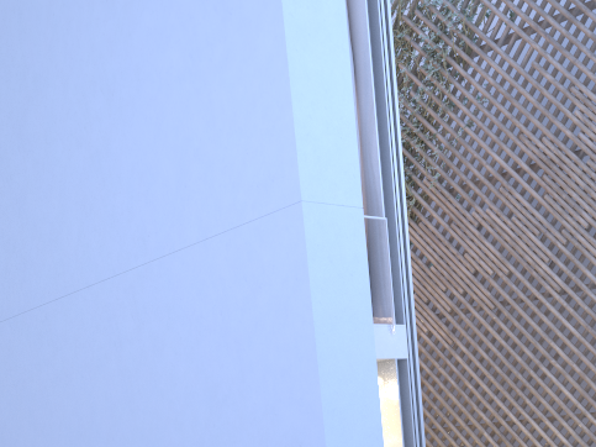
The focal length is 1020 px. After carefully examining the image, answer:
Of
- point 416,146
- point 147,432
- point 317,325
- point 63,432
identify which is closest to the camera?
point 317,325

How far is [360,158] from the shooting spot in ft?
18.3

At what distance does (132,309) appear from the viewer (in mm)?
3366

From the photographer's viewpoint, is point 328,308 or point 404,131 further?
point 404,131

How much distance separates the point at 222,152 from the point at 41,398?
4.77 feet

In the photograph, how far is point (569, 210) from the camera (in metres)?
6.70

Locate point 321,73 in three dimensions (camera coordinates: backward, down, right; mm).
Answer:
(-2802, -329, 64)

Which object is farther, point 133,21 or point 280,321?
point 133,21

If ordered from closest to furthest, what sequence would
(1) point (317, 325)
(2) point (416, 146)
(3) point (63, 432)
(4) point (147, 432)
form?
(1) point (317, 325)
(4) point (147, 432)
(3) point (63, 432)
(2) point (416, 146)

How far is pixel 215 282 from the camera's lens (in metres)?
2.99

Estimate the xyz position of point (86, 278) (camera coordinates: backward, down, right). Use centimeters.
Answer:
(-361, 18, -68)

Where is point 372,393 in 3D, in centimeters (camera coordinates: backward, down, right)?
(-269, 40, 18)

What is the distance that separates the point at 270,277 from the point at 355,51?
302cm

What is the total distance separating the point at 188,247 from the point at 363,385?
70 cm

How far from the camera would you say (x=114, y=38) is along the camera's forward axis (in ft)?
11.3

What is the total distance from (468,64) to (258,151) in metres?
4.89

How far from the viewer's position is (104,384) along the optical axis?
353 centimetres

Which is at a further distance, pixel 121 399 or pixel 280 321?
pixel 121 399

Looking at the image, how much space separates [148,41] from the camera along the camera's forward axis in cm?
327

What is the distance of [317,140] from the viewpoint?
2.75 metres

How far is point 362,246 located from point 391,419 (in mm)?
2646

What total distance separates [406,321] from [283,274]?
2704 mm

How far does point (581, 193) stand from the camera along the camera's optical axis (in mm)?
6653
